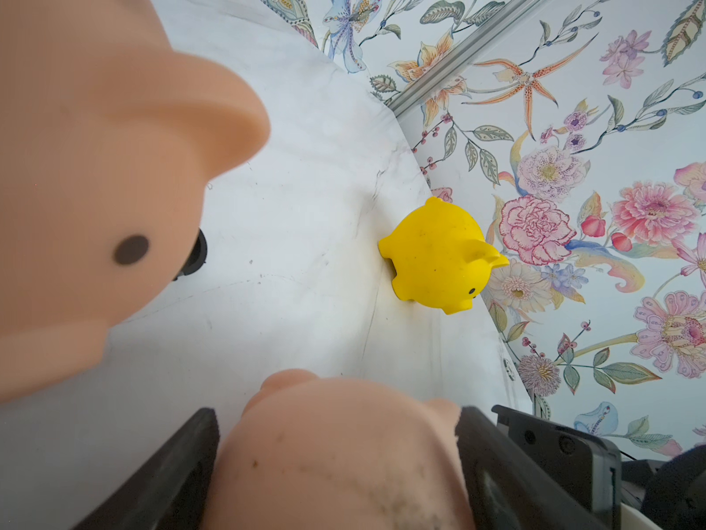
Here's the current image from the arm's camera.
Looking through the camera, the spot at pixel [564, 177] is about 65.2 cm away.
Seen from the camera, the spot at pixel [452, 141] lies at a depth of 75.0 cm.
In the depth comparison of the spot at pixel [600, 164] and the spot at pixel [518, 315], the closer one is the spot at pixel [600, 164].
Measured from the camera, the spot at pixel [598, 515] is 13.2 cm away.
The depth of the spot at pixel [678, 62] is 55.6 cm.
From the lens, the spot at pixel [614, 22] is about 58.9 cm away.
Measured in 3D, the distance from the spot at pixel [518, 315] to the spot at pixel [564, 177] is 30.0 cm.
